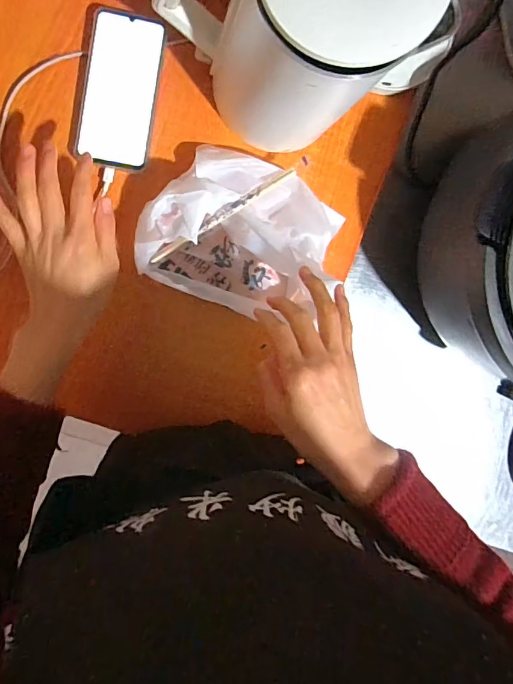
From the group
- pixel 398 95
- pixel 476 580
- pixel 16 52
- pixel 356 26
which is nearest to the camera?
pixel 356 26

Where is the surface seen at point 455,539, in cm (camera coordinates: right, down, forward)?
(14.6, 14.0, 37.1)

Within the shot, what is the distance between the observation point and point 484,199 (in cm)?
41.6

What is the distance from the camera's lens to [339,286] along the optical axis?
426 mm

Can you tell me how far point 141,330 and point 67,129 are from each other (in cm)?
24.4

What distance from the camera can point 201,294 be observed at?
1.649 feet

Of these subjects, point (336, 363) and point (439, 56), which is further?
point (439, 56)

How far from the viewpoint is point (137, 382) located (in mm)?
547

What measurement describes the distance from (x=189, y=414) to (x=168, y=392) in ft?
0.120

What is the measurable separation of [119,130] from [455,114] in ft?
1.581

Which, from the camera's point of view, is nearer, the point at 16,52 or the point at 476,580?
the point at 476,580

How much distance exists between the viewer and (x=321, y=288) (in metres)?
0.402

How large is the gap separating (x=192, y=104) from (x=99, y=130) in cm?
11.0

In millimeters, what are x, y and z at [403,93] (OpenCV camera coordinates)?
(178, -301, 501)

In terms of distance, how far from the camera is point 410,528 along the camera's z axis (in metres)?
0.364

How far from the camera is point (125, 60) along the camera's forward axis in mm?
439

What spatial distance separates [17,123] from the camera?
0.450 meters

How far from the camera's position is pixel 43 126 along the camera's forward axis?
455mm

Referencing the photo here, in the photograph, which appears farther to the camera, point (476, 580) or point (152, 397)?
point (152, 397)

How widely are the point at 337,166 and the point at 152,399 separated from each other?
1.177ft

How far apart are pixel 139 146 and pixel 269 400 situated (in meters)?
0.307

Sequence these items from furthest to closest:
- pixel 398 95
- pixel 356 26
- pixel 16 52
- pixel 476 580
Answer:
pixel 398 95, pixel 16 52, pixel 476 580, pixel 356 26

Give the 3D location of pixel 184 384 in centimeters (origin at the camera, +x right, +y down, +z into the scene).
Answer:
(-8.8, 4.5, 55.4)
